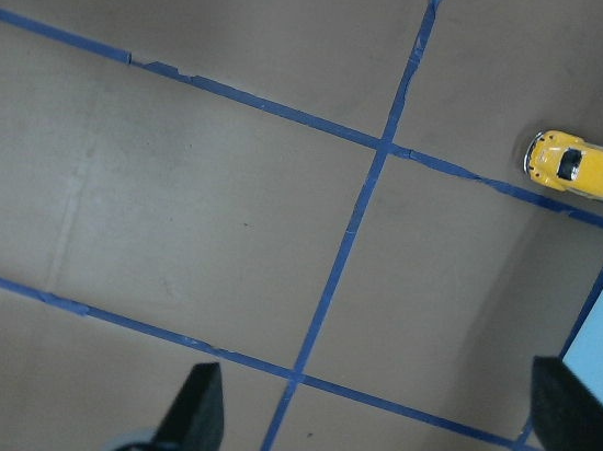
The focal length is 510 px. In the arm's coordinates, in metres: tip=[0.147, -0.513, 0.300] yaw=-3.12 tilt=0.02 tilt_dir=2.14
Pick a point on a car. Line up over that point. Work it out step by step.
Car: at (564, 163)
Spot straight below the gripper: (345, 208)
Offset right in the picture ~ 0.182 m
Offset up in the picture ~ 0.040 m
Picture right, in the arm's axes = (cos(yaw), sin(yaw)) = (cos(-3.12), sin(-3.12)) = (-1.000, -0.022)
Picture up, in the arm's axes = (-sin(yaw), cos(yaw)) = (0.022, -1.000)
Move = offset right * picture right + offset up * picture up = 0.182 * (-1.000, -0.022) + 0.040 * (0.022, -1.000) = (-0.181, -0.044) m
Goal = tip + move = (0.147, -0.513) + (-0.181, -0.044) = (-0.034, -0.557) m
Length of the move = sqrt((-0.181)**2 + (-0.044)**2) = 0.186 m
Lined up before moving (within 0.02 m)? 0.186 >= 0.02, so no
